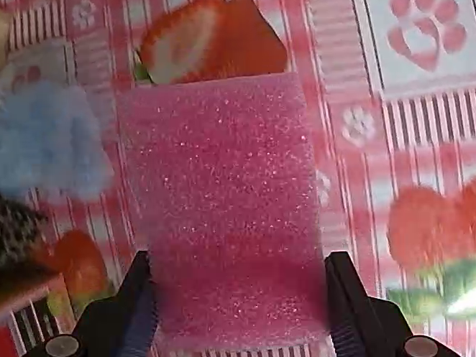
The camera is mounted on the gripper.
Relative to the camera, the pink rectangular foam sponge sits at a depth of 10.5 cm.
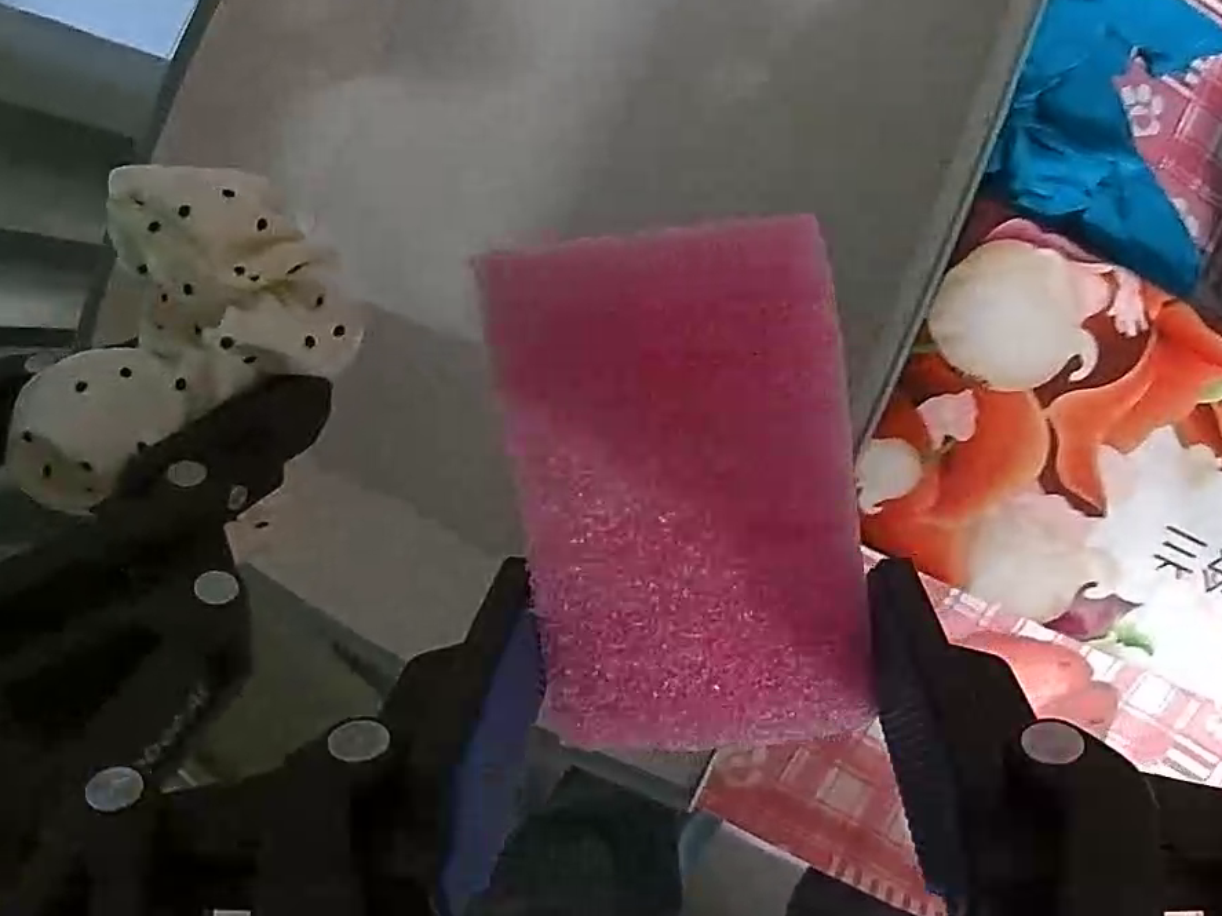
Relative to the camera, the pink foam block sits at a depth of 10.6 cm.
